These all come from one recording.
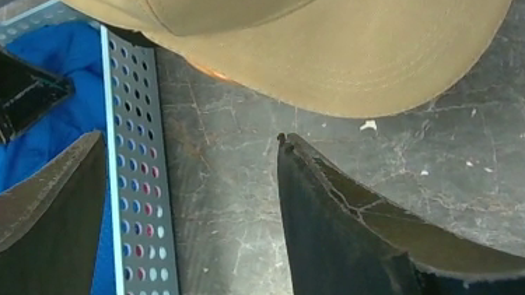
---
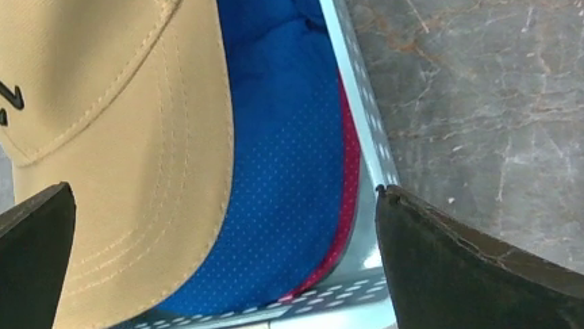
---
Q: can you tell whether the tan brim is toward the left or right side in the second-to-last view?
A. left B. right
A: B.
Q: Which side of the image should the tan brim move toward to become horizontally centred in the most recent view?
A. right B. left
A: A.
